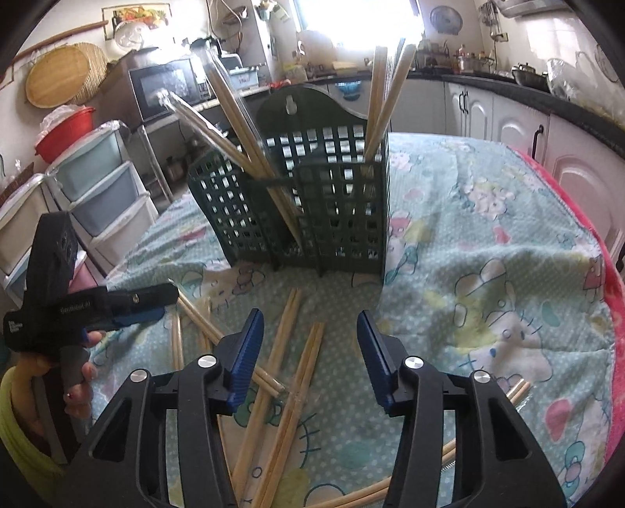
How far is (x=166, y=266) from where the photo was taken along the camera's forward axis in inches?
10.54

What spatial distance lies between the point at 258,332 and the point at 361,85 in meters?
1.719

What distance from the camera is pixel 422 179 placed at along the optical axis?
32.0 cm

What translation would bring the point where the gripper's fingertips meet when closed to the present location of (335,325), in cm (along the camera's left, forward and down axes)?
(-1.8, 4.8, 1.6)

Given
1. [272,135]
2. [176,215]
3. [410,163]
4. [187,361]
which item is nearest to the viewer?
[187,361]

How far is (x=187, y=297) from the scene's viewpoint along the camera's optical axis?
0.232 metres

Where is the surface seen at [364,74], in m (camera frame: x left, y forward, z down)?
(-0.367, 1.253, -1.246)

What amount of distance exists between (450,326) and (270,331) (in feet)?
0.465

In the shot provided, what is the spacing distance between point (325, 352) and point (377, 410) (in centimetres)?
5.7

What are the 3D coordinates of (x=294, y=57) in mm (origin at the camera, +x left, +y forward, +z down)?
(129, 1427, -1605)

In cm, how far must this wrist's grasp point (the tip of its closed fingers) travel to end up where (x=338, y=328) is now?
5.3

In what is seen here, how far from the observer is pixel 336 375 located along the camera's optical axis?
0.147 meters

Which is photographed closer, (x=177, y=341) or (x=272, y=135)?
(x=177, y=341)

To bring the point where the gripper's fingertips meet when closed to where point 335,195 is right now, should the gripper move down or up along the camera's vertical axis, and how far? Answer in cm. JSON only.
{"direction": "up", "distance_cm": 8.0}

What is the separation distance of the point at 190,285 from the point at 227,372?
0.678ft

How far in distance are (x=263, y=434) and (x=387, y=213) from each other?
0.568ft

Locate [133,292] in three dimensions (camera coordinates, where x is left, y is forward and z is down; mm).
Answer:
(129, 140, 26)

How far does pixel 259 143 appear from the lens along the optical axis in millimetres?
169

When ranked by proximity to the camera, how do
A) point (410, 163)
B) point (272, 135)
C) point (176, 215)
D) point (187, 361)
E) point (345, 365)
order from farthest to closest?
1. point (176, 215)
2. point (410, 163)
3. point (272, 135)
4. point (187, 361)
5. point (345, 365)

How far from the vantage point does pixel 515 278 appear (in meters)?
0.155

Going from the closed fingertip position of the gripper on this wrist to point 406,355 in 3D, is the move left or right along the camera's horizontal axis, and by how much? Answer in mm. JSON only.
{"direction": "right", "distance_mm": 36}

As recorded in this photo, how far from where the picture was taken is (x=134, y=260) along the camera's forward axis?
32.7 centimetres

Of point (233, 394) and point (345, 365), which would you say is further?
point (345, 365)

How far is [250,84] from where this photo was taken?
132.1 centimetres

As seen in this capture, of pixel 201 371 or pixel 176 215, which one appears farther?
pixel 176 215

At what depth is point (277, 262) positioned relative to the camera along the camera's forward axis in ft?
0.791

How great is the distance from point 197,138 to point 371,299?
123.3 cm
